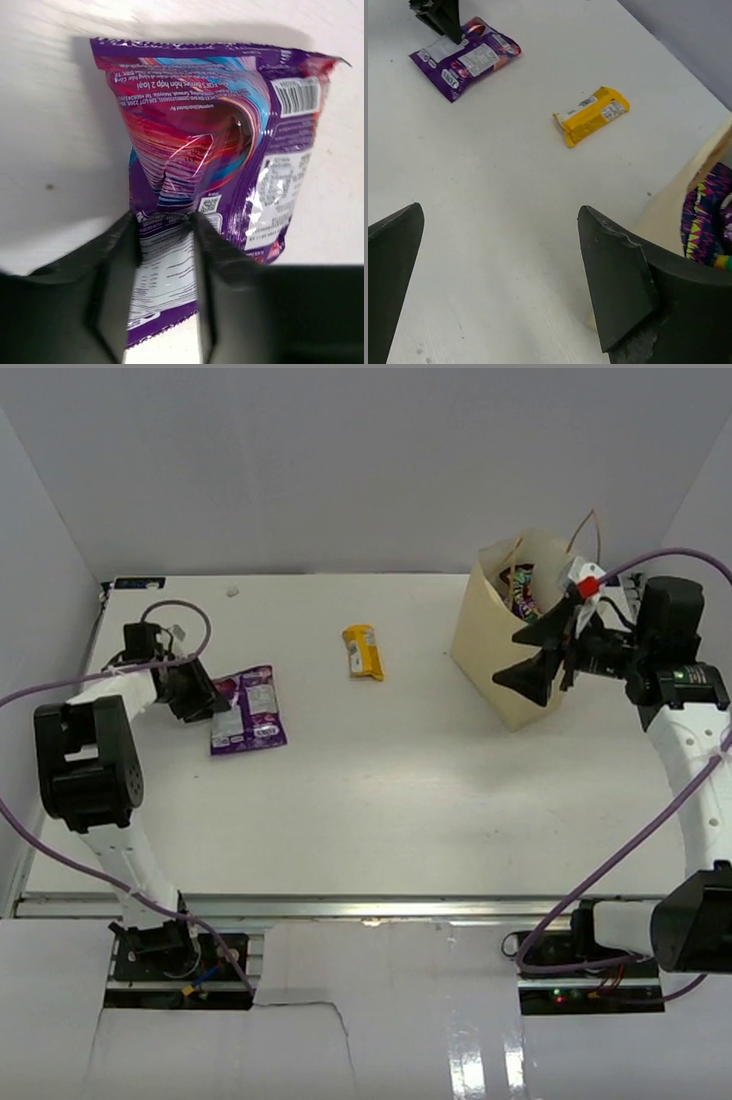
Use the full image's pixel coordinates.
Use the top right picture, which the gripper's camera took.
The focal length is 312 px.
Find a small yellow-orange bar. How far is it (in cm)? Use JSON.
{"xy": [592, 115], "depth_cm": 51.3}
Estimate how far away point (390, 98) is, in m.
0.565
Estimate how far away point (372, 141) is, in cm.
52.4
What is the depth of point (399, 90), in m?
0.572
